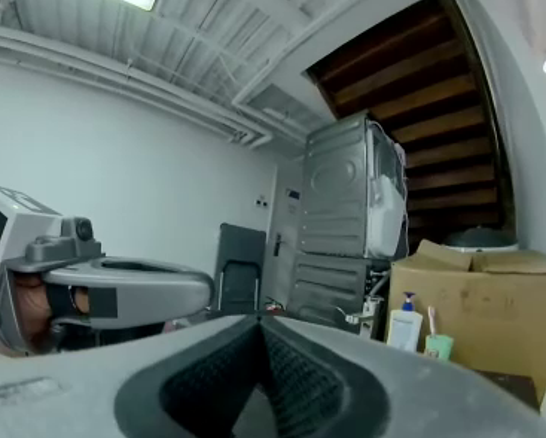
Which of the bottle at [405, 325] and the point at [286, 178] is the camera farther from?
the point at [286, 178]

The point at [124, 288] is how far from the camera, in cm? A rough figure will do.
12 centimeters

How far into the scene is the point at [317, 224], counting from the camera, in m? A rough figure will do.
1.34 meters

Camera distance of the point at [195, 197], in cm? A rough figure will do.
246 centimeters

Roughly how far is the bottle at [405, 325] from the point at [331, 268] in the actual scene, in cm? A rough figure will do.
65 centimeters

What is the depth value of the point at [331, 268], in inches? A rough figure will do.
48 inches

